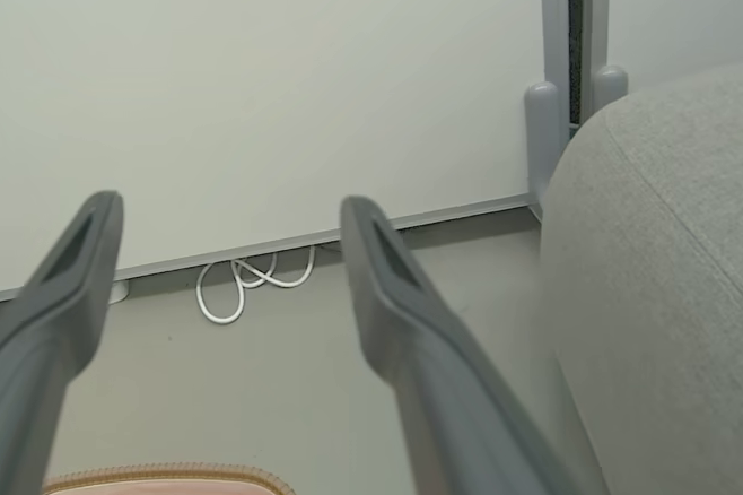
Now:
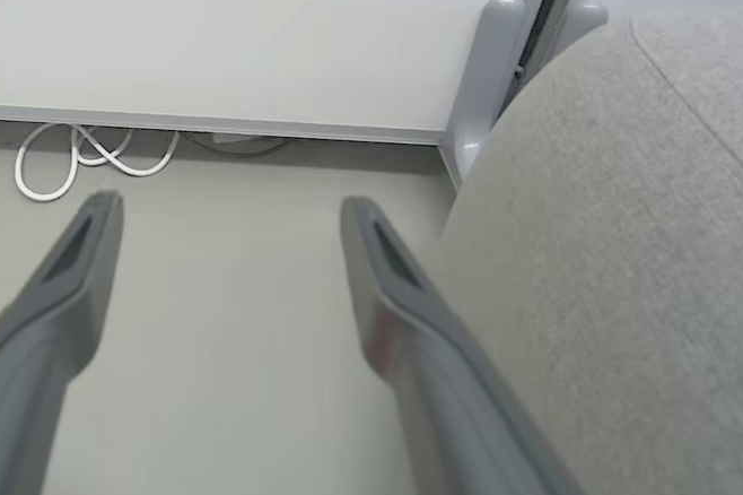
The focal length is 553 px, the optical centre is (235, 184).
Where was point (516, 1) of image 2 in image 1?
[548, 86]
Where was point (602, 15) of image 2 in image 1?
[622, 78]
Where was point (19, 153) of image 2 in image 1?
[197, 290]
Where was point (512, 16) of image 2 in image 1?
[548, 97]
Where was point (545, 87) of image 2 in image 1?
[566, 164]
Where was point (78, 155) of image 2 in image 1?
[241, 281]
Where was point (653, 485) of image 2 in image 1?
[657, 382]
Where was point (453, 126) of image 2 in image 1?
[533, 187]
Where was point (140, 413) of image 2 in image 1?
[349, 464]
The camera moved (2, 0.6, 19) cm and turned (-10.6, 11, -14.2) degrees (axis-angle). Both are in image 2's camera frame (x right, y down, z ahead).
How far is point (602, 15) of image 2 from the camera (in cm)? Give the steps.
Match in image 1: (622, 78)
Lens distortion: too large to triangulate
Depth ≈ 52.0 cm
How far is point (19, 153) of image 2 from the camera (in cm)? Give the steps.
Match in image 1: (197, 290)
Lens distortion: small
With the camera's turn undone = (197, 290) rotated by (10.6, -11, 14.2) degrees = (77, 163)
Parallax in x = 77 − 19 = 58 px
Pixels from centre = 77 − 235 = -158 px
Depth = (focal length × move right − pixels from centre × move ahead) ÷ parallax = (553 × 2 − (-158) × 19) ÷ 58 = (1106 − (-3002)) ÷ 58 = 4108 ÷ 58 = 70.8 cm
